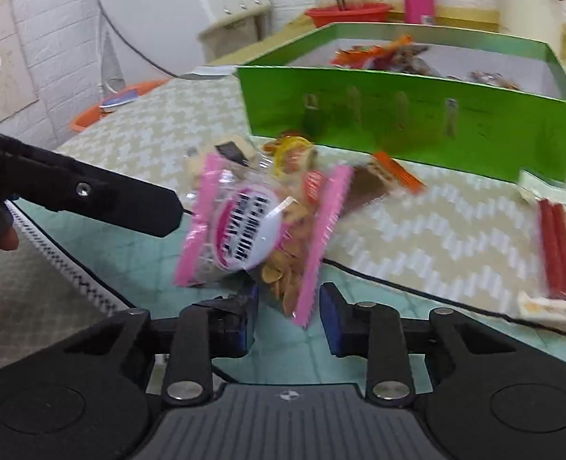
d_depth(pixel (169,118), pixel (38,170)) ... 319 mm
camera-to-pixel (486,82) distance ... 257 mm
pixel (517,5) depth from viewpoint ... 414 mm
pixel (189,183)/pixel (437,20) closer to camera ... Pixel (189,183)
distance from camera to pixel (79,98) ... 932 mm
